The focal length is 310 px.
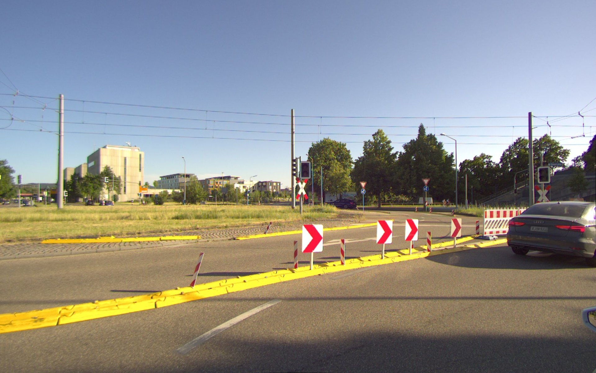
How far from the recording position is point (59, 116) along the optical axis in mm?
22841

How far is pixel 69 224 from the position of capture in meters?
12.2

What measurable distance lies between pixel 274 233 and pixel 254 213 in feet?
21.6

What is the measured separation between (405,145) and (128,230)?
44151mm

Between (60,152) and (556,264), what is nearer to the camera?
(556,264)

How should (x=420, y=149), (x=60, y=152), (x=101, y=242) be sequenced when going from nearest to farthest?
(x=101, y=242), (x=60, y=152), (x=420, y=149)

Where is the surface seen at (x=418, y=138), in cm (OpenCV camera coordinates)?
(1779, -729, 4604)

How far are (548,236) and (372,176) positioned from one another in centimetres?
4463

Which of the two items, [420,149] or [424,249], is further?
[420,149]

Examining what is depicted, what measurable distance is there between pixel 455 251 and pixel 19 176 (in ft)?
193

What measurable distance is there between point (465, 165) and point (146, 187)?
78746mm

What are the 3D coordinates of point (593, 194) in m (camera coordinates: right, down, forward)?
(48.46, 0.88, 50.60)

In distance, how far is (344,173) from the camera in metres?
60.1

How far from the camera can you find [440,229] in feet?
42.9

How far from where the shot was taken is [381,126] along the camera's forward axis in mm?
54197

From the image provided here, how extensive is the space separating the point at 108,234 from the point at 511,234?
11.1 metres

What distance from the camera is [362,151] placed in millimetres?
53199

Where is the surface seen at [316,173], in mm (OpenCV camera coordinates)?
(3791, -3414, 73332)

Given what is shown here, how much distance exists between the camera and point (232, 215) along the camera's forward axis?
16951mm

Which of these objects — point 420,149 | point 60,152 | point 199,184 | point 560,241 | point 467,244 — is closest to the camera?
point 560,241

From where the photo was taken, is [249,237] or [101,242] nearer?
[101,242]

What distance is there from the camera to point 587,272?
6.21 meters

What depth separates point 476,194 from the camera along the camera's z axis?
7731 centimetres
